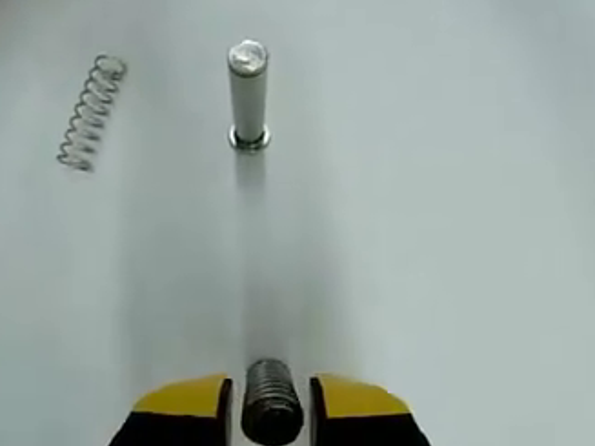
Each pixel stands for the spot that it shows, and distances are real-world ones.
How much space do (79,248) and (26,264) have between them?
27 mm

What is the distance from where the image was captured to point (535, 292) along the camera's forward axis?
156mm

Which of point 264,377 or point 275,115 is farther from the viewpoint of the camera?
point 275,115

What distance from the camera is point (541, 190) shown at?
0.167m

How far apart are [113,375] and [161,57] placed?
0.141 meters

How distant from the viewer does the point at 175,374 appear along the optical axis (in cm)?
13.3

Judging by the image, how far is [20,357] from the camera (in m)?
0.125

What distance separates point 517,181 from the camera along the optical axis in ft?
0.546

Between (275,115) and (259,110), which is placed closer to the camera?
(259,110)

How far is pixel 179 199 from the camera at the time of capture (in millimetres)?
147

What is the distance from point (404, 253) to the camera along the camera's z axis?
0.152 metres

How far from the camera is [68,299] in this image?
5.24 inches

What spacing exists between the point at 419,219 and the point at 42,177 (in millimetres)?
163

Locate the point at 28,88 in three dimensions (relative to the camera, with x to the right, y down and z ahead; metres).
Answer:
(-0.132, -0.067, 0.150)

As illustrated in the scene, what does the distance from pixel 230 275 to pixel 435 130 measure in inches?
4.37

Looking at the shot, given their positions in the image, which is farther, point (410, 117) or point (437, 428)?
point (410, 117)

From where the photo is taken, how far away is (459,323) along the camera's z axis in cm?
14.9

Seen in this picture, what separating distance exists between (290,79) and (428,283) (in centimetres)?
10.5

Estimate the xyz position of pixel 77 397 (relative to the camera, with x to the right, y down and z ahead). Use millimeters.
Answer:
(-86, 71, 125)

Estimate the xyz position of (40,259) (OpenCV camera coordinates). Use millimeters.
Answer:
(-106, 16, 135)

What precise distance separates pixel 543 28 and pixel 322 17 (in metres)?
0.157
